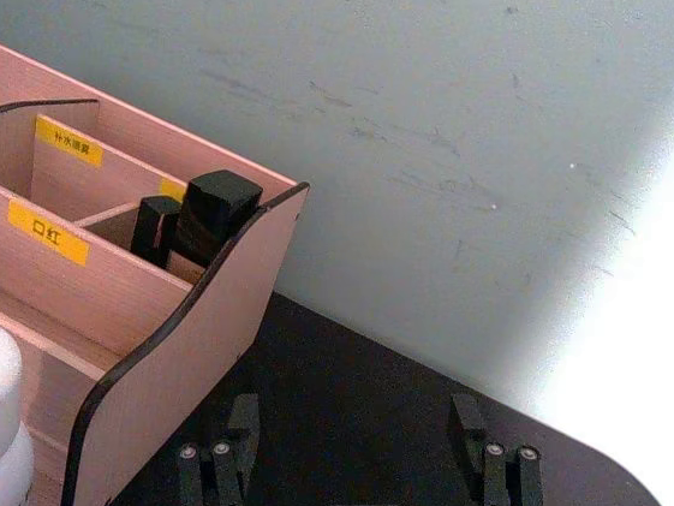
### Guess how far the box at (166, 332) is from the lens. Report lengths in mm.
201 millimeters

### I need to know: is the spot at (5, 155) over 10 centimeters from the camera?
yep

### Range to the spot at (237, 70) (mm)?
399 millimeters

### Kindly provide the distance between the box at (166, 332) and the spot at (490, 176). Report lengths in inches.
10.9 inches

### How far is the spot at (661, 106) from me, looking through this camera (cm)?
32.7 centimeters

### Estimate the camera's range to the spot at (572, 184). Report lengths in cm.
36.0 centimeters

